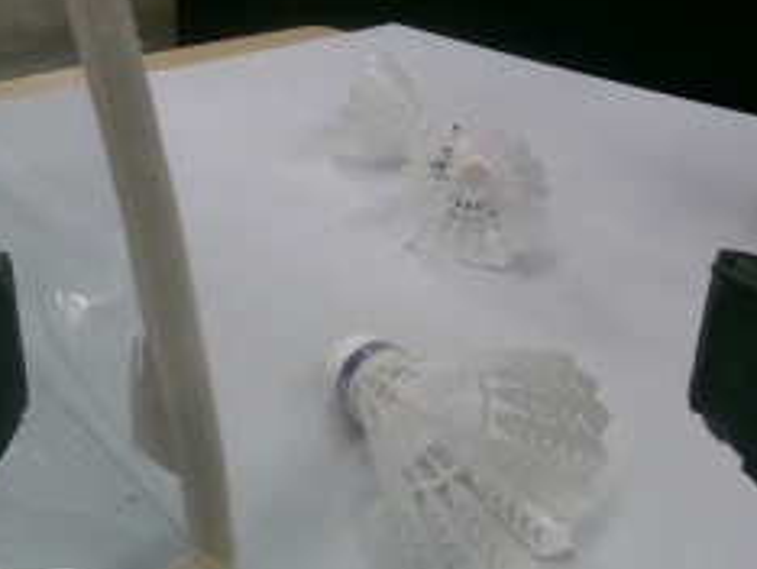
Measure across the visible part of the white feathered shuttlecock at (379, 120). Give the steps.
Physical size: about 4.9 cm
Edge pixels: (349, 90), (413, 154)
Size in pixels = sqrt((413 - 349)^2 + (154 - 90)^2) = 91 px
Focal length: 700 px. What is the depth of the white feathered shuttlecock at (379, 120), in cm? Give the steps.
Distance from the camera = focal length * physical size / size in pixels = 700 * 4.9 / 91 = 37.7 cm
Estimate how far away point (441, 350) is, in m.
0.256
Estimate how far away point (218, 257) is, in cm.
30.4
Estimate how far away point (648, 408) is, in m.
0.235
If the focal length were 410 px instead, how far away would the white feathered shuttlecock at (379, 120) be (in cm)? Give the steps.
Distance from the camera = focal length * physical size / size in pixels = 410 * 4.9 / 91 = 22.1 cm
